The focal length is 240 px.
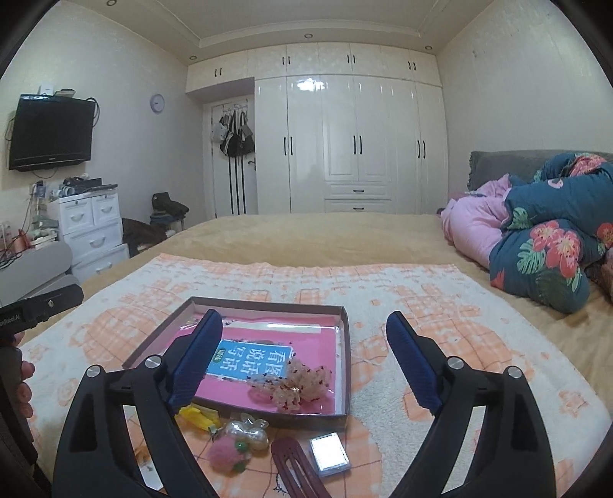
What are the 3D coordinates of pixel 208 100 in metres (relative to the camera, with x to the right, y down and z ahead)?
(-1.410, -2.237, 2.751)

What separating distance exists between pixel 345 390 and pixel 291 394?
64 millimetres

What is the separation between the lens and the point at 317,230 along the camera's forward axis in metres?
1.187

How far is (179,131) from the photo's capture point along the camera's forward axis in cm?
242.4

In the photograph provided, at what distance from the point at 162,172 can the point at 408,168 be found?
285.8 cm

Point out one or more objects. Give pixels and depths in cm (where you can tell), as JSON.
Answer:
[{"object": "box", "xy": [346, 344], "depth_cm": 31.1}, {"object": "bow", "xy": [295, 387], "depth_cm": 24.4}, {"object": "small white case", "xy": [329, 453], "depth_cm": 15.9}, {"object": "peach-patterned blanket", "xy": [440, 306], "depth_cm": 42.1}, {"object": "dark red hair clip", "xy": [299, 461]}]

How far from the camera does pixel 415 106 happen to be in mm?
2207

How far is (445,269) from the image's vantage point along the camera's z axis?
2.038 ft

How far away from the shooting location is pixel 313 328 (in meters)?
0.396

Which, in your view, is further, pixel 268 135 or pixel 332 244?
pixel 268 135

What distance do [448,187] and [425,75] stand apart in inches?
59.36

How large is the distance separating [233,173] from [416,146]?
8.126ft

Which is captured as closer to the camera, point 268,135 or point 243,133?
point 268,135

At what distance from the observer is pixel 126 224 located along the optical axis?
1409mm

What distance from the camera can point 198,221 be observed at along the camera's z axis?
3123 mm

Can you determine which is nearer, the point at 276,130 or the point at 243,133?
the point at 276,130

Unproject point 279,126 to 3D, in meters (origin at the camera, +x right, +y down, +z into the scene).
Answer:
(-0.284, -1.460, 2.458)

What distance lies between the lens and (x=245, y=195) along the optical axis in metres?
3.239
